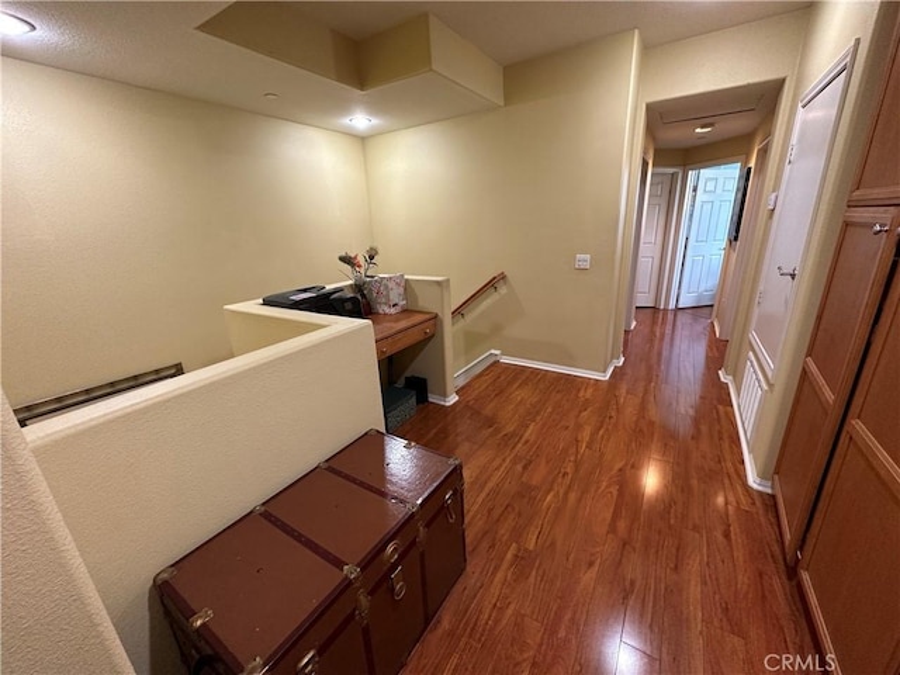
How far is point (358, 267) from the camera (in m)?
2.559
